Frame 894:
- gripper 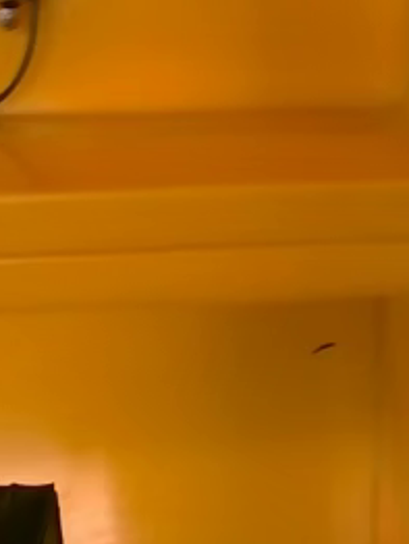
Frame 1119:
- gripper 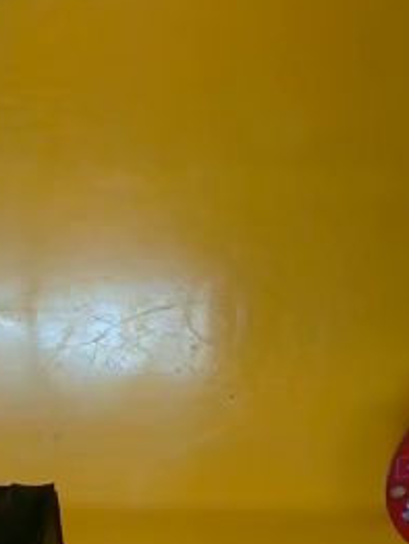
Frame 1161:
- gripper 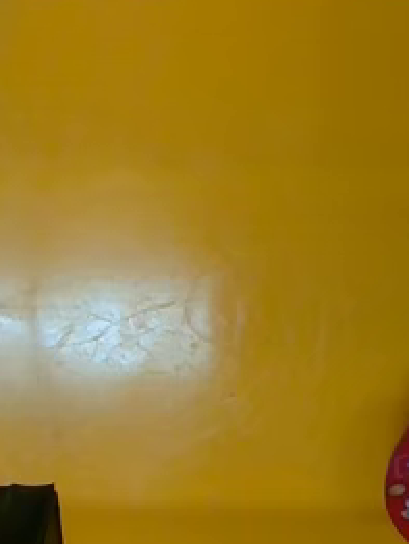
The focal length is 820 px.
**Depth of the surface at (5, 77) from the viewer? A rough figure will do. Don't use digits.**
Twenty-four centimetres.

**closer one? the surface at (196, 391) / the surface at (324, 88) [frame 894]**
The surface at (324, 88).

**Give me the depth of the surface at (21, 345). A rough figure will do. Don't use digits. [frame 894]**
Twenty-eight centimetres.

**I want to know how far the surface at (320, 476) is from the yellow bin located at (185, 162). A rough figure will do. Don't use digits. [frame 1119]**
Fourteen centimetres.

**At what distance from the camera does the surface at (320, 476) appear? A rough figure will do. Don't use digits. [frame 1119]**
Thirty-two centimetres.

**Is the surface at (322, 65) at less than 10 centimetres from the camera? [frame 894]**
No.

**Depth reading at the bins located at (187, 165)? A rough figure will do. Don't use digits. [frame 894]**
Twenty-one centimetres.

